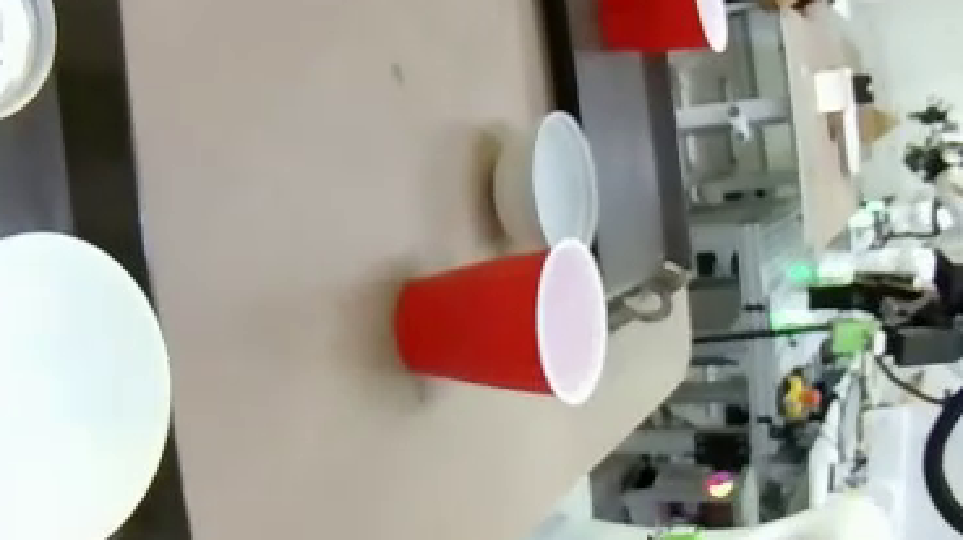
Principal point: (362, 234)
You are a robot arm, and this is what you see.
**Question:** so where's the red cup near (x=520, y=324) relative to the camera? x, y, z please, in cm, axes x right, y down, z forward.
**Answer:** (9.1, 5.2, 54.1)

